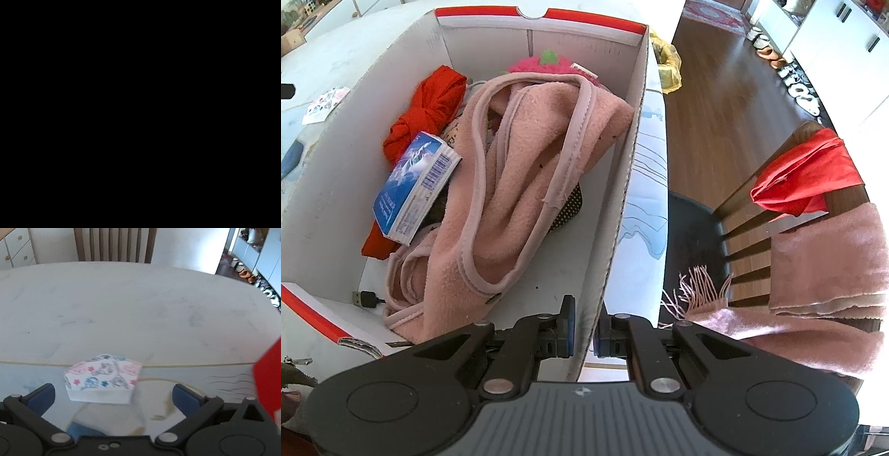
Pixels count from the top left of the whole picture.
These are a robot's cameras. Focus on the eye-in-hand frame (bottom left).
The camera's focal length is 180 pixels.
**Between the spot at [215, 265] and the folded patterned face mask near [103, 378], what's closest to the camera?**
The folded patterned face mask near [103, 378] is nearer the lens.

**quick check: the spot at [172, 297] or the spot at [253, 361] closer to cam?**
The nearer one is the spot at [253, 361].

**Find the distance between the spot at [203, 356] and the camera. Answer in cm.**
Roughly 26.2 cm from the viewpoint.

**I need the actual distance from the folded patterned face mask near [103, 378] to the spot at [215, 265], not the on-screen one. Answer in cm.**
Roughly 120.1 cm in a straight line.

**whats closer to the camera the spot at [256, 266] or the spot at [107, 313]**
the spot at [107, 313]

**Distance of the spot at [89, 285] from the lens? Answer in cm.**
Depth: 32.9 cm.

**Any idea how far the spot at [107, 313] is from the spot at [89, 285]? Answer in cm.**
Approximately 8.8 cm.

